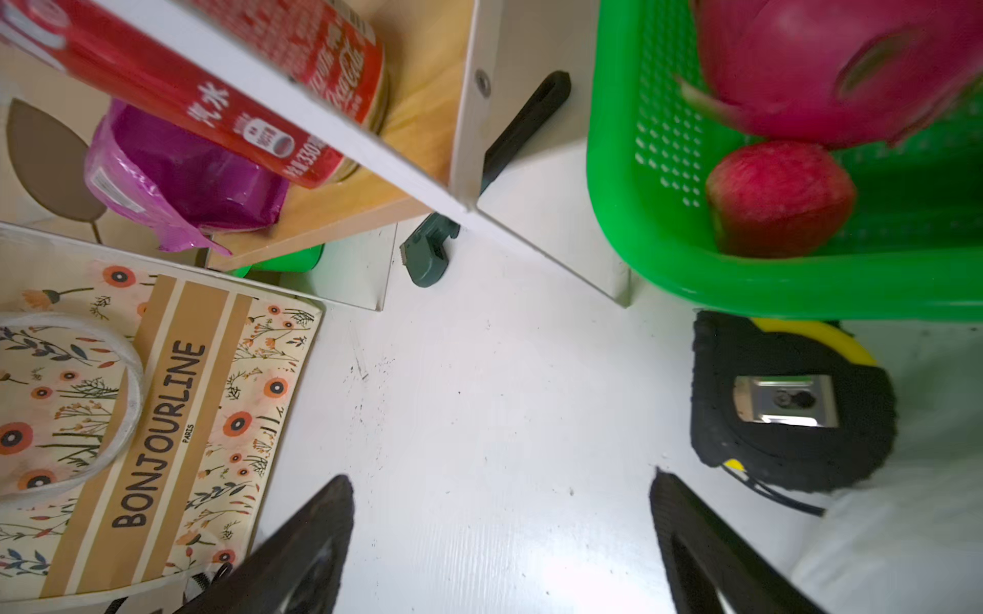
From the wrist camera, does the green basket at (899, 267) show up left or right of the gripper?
right

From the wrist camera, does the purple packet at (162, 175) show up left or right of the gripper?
left

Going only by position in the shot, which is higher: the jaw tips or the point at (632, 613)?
the jaw tips

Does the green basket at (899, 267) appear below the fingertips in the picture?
no

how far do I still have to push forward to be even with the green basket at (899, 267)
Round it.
0.02 m

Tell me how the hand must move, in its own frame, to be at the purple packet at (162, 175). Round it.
left by 0.17 m, up by 0.06 m, forward by 0.12 m

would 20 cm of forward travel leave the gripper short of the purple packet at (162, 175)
no

